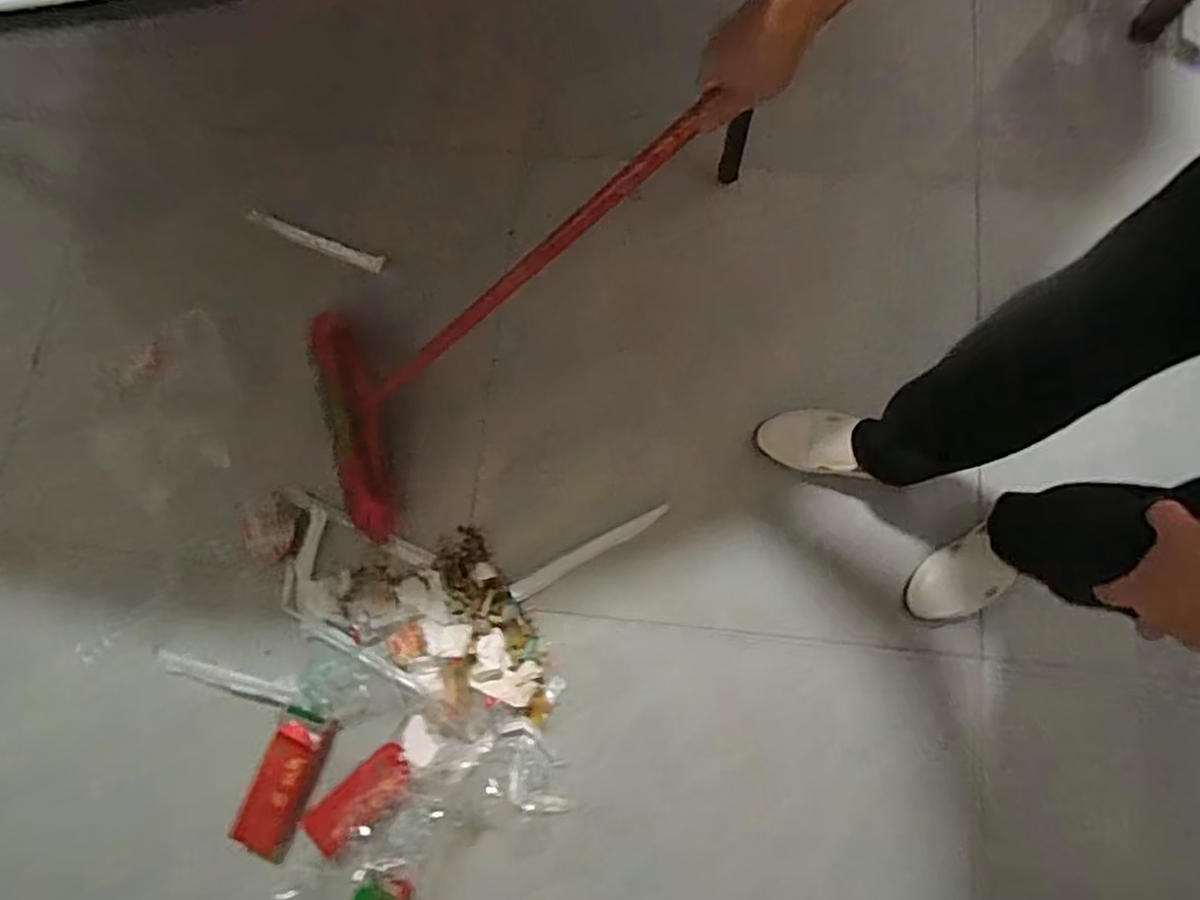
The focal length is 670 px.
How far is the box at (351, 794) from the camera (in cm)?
94.1
